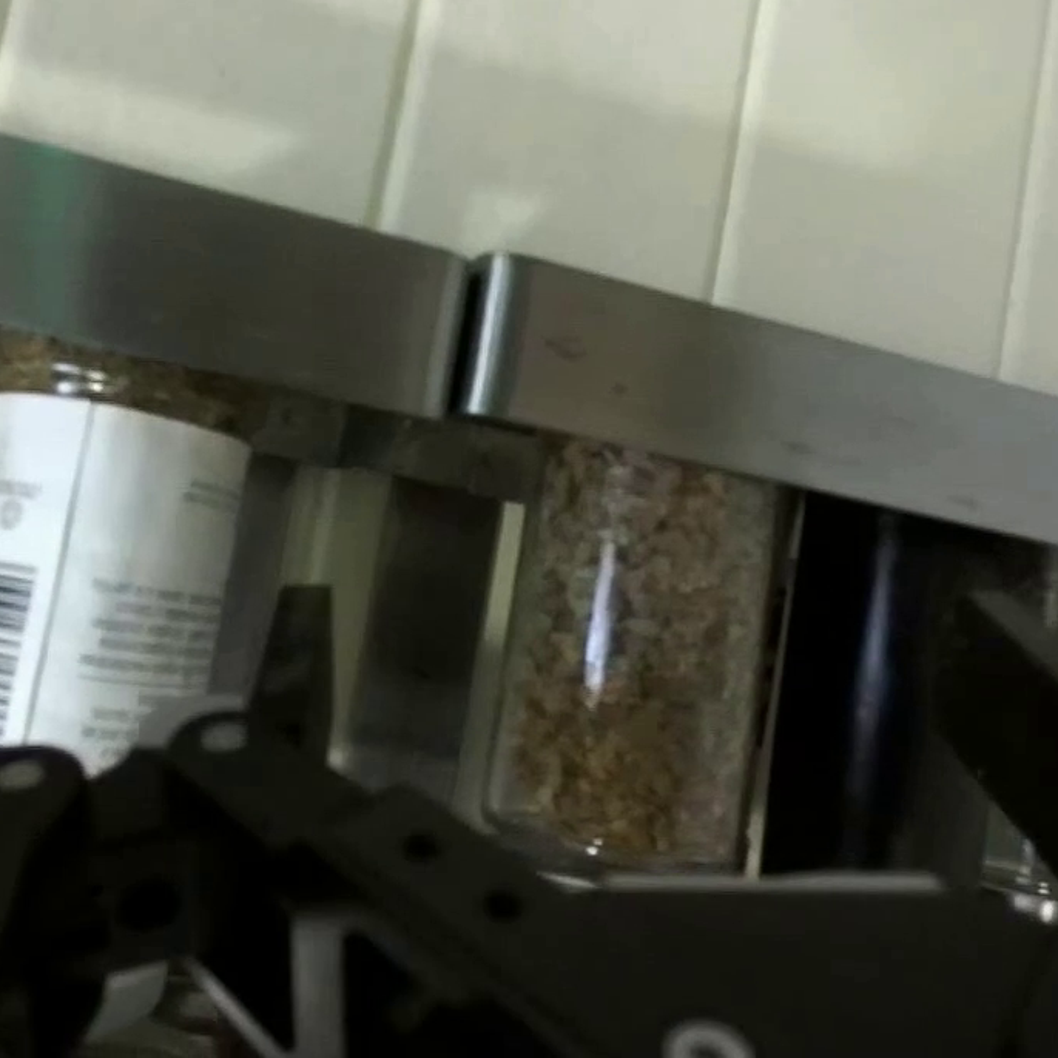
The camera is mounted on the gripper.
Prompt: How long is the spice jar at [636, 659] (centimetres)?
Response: 6.1 centimetres

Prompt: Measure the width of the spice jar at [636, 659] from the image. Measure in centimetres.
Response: 3.9 centimetres

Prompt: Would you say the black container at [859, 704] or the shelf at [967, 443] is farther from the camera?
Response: the black container

